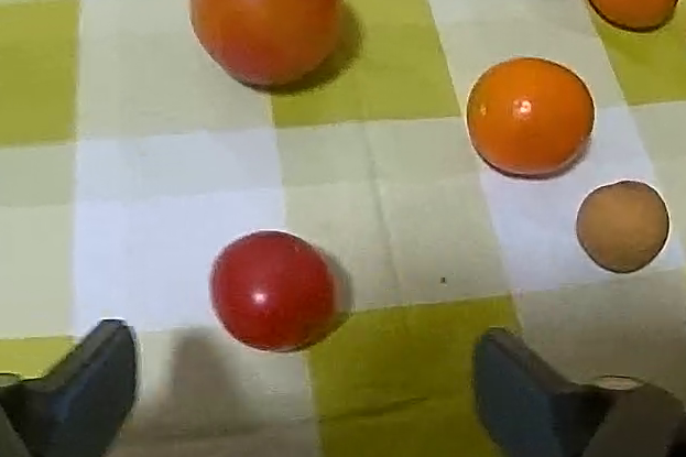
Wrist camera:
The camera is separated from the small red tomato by 18.1 cm.
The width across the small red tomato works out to 3.1 cm.
